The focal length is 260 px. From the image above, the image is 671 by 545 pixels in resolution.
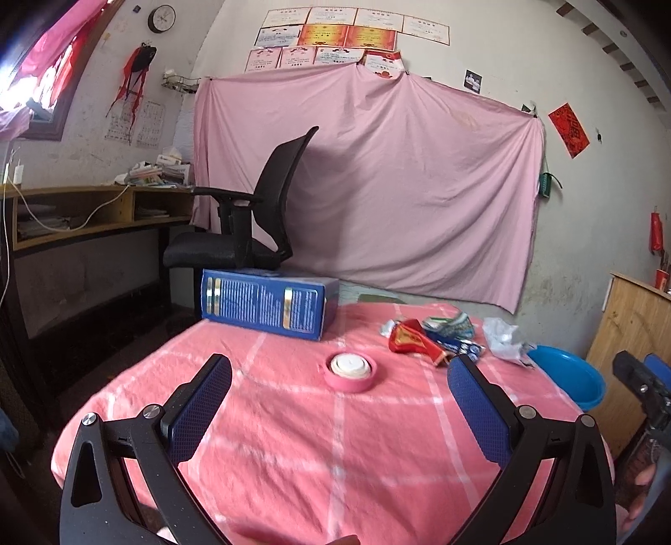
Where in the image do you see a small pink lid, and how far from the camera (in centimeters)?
[350, 371], 25.1 centimeters

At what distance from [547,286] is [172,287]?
2.331 meters

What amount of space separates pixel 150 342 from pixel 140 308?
0.277 metres

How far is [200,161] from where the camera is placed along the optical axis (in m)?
1.075

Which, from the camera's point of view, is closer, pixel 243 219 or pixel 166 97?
pixel 243 219

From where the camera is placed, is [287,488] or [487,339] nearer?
[287,488]

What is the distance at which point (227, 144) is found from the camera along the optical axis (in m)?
1.088

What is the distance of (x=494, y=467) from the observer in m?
0.143

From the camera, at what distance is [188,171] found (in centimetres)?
108.3

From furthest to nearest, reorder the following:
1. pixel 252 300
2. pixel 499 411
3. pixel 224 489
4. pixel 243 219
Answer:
pixel 243 219 > pixel 252 300 > pixel 224 489 > pixel 499 411

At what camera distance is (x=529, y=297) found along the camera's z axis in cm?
120.9

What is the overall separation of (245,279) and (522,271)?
1.312m

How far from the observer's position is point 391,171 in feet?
3.604

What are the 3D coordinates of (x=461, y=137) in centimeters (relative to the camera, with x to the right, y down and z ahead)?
(61.6, -71.4, 101.4)

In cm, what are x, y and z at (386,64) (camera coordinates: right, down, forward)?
(25.6, -112.2, 95.4)

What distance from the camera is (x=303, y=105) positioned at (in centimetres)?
103.3

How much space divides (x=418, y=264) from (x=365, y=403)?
104.0 cm

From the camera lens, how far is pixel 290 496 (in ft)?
0.403
